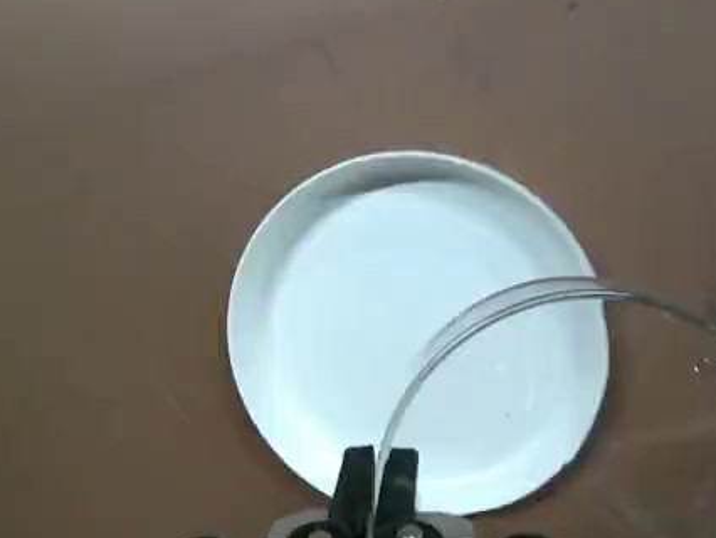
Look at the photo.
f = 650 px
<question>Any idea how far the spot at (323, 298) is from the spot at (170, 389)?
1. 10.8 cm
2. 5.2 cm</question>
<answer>1</answer>
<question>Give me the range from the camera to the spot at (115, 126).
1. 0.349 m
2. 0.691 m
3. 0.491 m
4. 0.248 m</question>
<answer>1</answer>
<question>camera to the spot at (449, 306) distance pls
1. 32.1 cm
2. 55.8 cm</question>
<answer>1</answer>
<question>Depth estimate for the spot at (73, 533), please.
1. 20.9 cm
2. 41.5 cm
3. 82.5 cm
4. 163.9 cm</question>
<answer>2</answer>
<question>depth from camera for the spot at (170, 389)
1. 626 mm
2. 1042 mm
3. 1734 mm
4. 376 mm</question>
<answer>4</answer>
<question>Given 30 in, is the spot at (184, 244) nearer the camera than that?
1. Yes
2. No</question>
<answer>1</answer>
